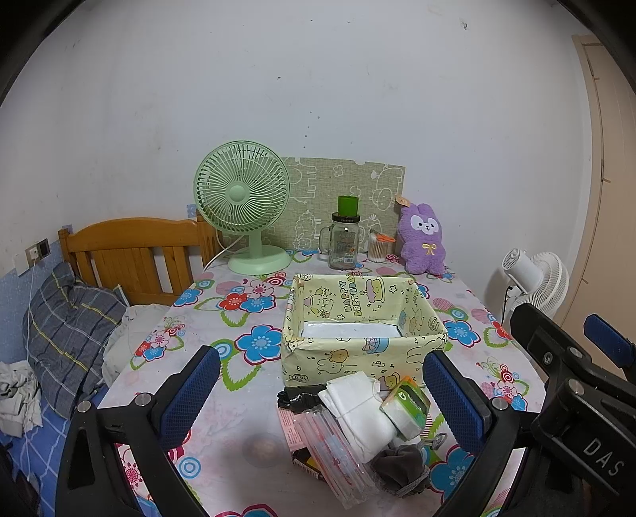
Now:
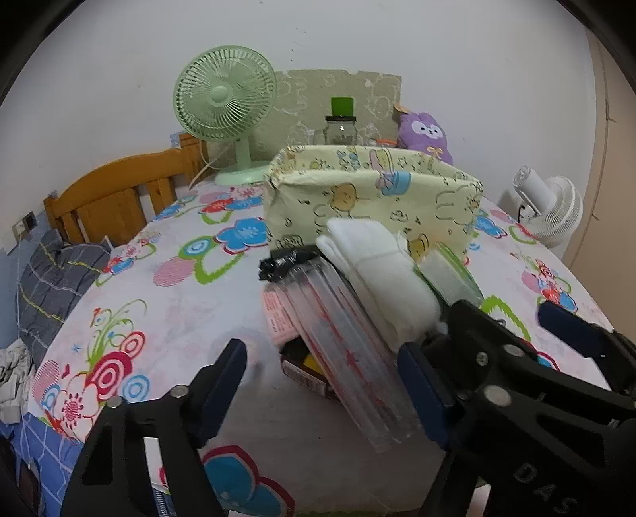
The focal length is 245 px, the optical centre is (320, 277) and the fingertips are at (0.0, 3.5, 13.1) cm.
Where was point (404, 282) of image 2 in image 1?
[372, 421]
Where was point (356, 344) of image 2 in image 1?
[339, 454]
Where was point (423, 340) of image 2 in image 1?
[379, 454]
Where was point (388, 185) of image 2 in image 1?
[371, 348]
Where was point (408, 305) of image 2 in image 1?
[373, 438]
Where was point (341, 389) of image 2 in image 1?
[329, 478]
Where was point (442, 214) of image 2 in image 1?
[411, 360]
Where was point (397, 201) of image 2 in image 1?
[378, 356]
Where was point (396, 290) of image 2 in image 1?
[367, 428]
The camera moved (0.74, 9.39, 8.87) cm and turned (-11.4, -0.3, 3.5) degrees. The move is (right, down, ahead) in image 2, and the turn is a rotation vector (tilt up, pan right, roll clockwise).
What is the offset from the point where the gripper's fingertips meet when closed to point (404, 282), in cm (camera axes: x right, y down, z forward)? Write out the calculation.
Same point in image 1: (372, 421)
Lens distortion: too large to triangulate
Estimated depth ~ 14.4 cm
Right of the camera ~ 5.1 cm
Down from the camera ~ 0.3 cm
Offset = (right, down, depth) - fingertips = (5.1, 0.3, 14.4) - (0.0, 3.5, 13.1) = (5.1, -3.2, 1.3) cm
Would the fingertips close on that exact spot? no
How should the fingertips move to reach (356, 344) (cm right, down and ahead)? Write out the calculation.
Same point in image 1: (339, 454)
Lens distortion: too large to triangulate
Estimated depth ~ 12.1 cm
Right of the camera ~ 1.9 cm
Down from the camera ~ 3.4 cm
Offset = (right, down, depth) - fingertips = (1.9, 3.4, 12.1) - (0.0, 3.5, 13.1) = (1.9, -0.1, -1.0) cm
Would the fingertips close on that exact spot? yes
